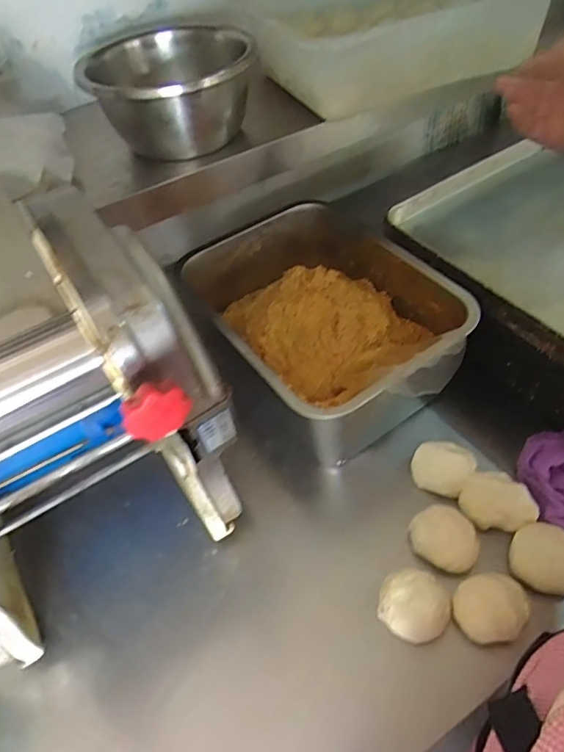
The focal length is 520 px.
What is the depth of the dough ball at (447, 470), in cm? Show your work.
Edges: (409, 468), (476, 468)
Actual size ≈ 8.0 cm
Size in the image = 476 − 409 = 67 px
Distance = focal length × actual size ÷ size in the image = 520 × 8.0 ÷ 67 = 62.1 cm
